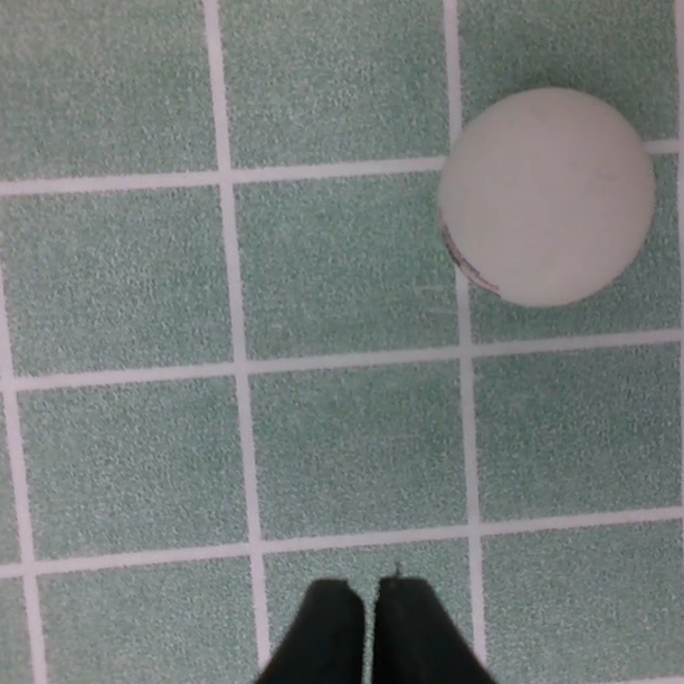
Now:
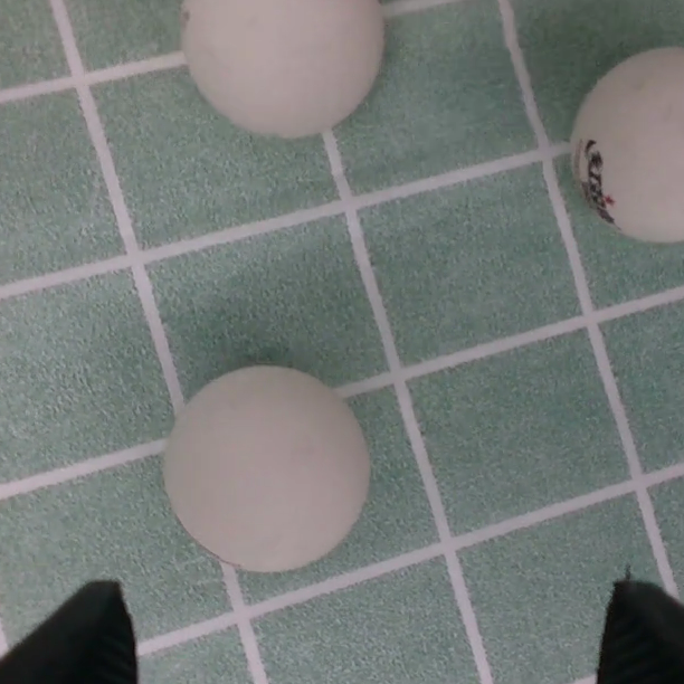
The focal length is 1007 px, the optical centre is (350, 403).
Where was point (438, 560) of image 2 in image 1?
[673, 346]
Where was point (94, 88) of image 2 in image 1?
out of view
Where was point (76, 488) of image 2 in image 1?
[338, 188]
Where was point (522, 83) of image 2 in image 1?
out of view
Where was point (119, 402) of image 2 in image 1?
[397, 109]
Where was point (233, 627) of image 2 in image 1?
[454, 361]
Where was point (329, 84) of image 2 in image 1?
out of view
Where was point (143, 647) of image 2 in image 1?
[366, 358]
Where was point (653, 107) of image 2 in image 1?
out of view
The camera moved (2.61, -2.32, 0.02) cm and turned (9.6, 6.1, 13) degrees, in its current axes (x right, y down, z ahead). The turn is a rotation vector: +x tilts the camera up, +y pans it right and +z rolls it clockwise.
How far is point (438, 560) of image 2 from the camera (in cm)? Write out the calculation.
Match in image 1: (673, 346)
Lens distortion: small
With the camera's turn undone = (673, 346) rotated by (-9.6, -6.1, -13) degrees = (557, 456)
Disparity in x = 557 - 438 = 119 px
Pixels from centre = 557 - 350 = 207 px
Depth = (focal length * move right - pixels from centre * move ahead) / disparity = (1007 * 2.61 - 207 * 0.02) / 119 = (2628.27 - 4.14) / 119 = 2624.13 / 119 = 22.1 cm
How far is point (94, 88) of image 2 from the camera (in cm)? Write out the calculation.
Match in image 1: out of view, so can't triangulate
Estimated depth ~ 21.5 cm
